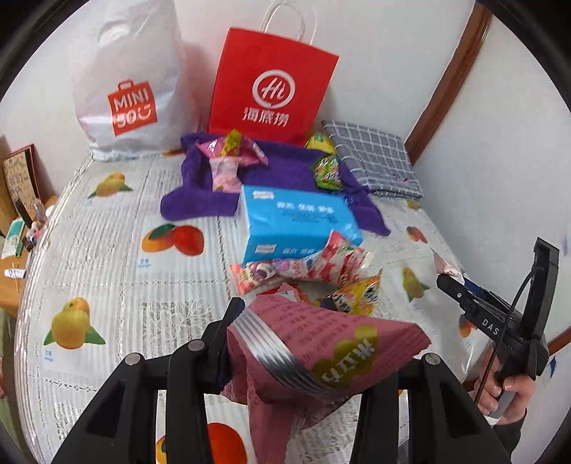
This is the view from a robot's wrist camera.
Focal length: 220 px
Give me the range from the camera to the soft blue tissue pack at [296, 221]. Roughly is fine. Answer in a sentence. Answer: In camera coordinates, the soft blue tissue pack at [296, 221] has a depth of 25cm.
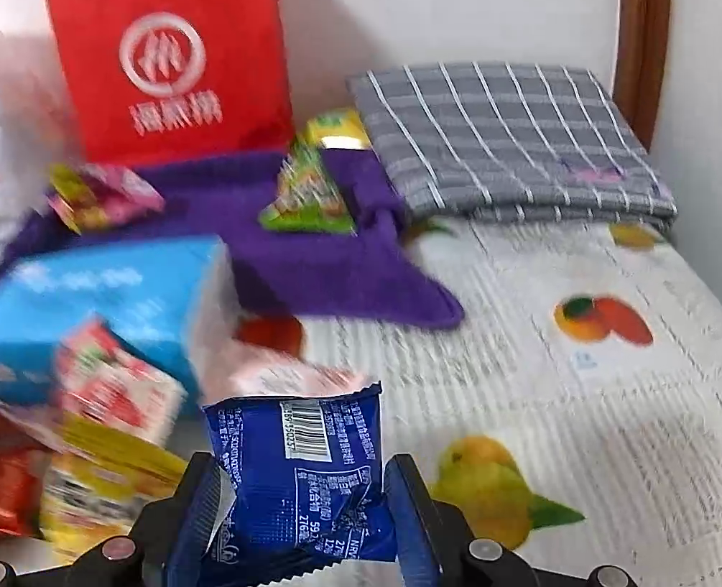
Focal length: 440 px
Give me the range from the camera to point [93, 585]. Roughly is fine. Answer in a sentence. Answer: In camera coordinates, point [93, 585] has a depth of 5cm.
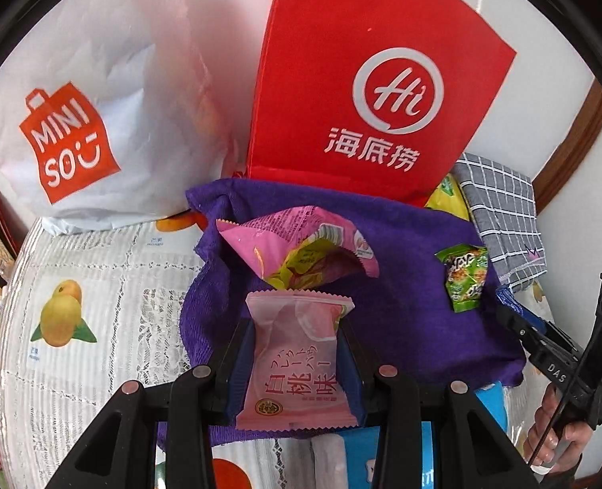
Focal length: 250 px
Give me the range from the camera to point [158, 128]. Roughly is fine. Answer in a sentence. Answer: In camera coordinates, point [158, 128] has a depth of 14cm.
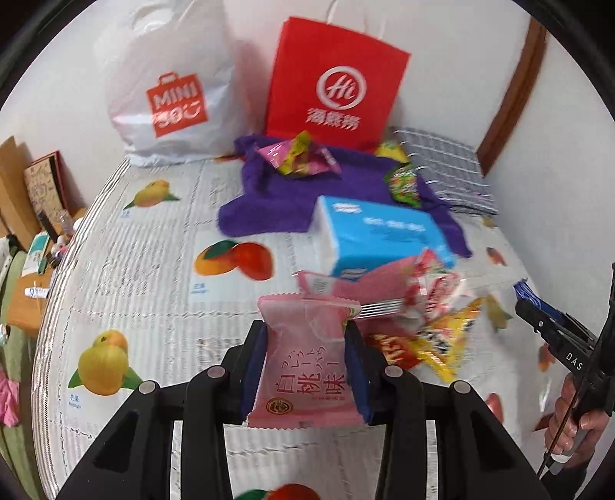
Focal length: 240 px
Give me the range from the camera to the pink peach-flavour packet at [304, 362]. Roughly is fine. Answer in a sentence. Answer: In camera coordinates, the pink peach-flavour packet at [304, 362] has a depth of 11cm.
